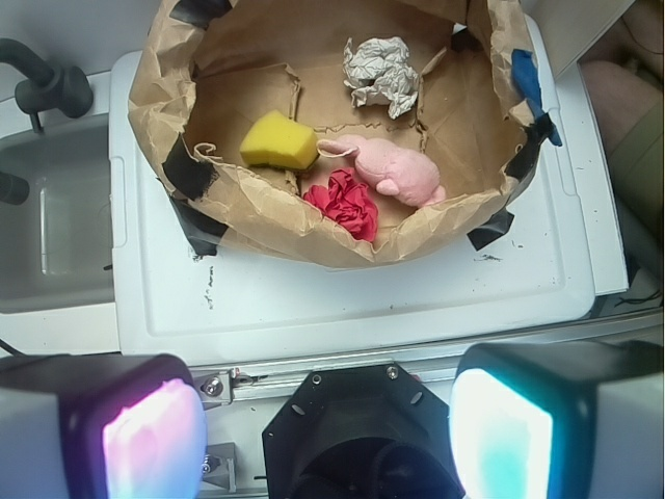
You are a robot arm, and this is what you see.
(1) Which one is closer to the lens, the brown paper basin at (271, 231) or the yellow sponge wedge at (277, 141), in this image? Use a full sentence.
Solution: Of the brown paper basin at (271, 231) and the yellow sponge wedge at (277, 141), the lower depth value goes to the brown paper basin.
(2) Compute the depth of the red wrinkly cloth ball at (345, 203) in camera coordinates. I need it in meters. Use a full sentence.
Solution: In camera coordinates, the red wrinkly cloth ball at (345, 203) has a depth of 0.261 m.
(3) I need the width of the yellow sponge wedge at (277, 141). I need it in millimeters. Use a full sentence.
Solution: To fit around the yellow sponge wedge at (277, 141), the fingers should spread 41 mm.
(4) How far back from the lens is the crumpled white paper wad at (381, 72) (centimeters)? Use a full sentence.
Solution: In this image, the depth of the crumpled white paper wad at (381, 72) is roughly 25.9 cm.
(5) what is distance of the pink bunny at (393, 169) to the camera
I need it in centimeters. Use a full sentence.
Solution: Relative to the camera, the pink bunny at (393, 169) sits at a depth of 25.0 cm.
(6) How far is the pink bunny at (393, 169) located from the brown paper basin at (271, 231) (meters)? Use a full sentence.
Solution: The estimated distance from the brown paper basin at (271, 231) to the pink bunny at (393, 169) is 0.118 m.
